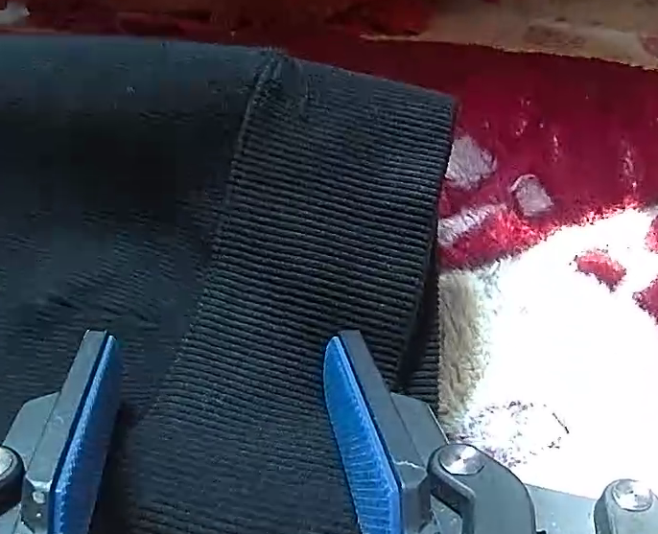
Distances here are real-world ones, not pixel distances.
The Euclidean distance from the spot at x=350, y=390 to the spot at x=313, y=92 measures 7.8 cm.
From the lens, the spot at x=313, y=92 is about 14.5 cm away.
The direct distance between the spot at x=332, y=455 and the spot at x=356, y=324 works out to 2.9 cm.
Between the spot at x=350, y=390 and the spot at x=384, y=38, the more distant from the lens is the spot at x=384, y=38.
From the lens, the spot at x=332, y=455 is about 12.0 cm away.
The Euclidean distance from the spot at x=597, y=69 to the spot at x=255, y=212 measures 18.8 cm.
Measured from the camera, the spot at x=597, y=69 is 23.9 cm away.
